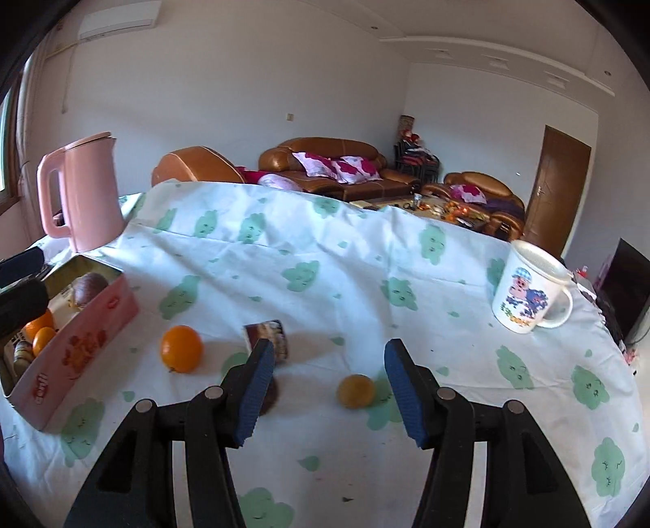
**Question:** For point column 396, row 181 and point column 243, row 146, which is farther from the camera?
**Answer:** Point column 396, row 181.

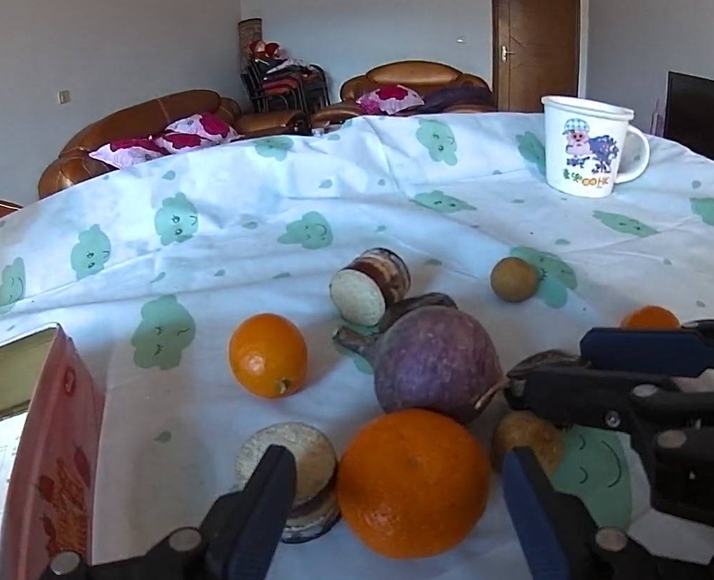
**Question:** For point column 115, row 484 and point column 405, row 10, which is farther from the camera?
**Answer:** Point column 405, row 10.

